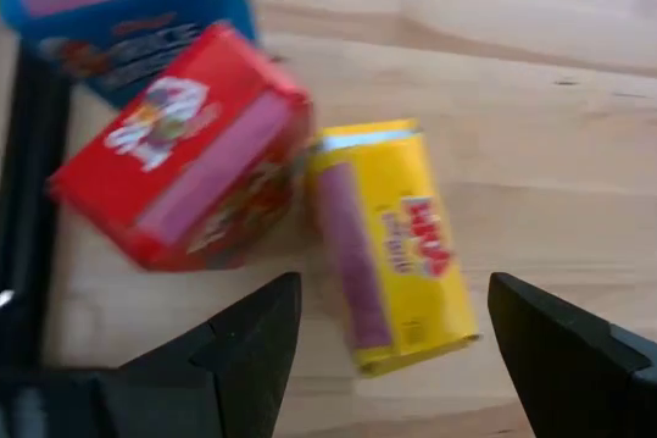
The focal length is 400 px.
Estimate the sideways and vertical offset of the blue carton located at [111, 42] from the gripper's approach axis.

It's 3.9 inches left and 2.7 inches up in the gripper's frame.

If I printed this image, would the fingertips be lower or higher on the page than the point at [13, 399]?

In the image, the fingertips appear higher than the point at [13, 399].

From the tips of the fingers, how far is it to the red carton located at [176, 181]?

Looks like 2.8 inches.

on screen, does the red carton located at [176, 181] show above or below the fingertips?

In the photo, the red carton located at [176, 181] is above the fingertips.

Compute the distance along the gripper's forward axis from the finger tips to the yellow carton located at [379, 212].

About 0.8 inches along the axis.

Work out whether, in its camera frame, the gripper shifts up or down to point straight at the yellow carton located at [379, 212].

Up, in its own frame.

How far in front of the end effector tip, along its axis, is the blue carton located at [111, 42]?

2.1 inches ahead.

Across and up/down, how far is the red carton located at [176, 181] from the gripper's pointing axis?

The in-plane displacement from the gripper axis to the red carton located at [176, 181] amounts to 2.6 inches left and 1.1 inches up.

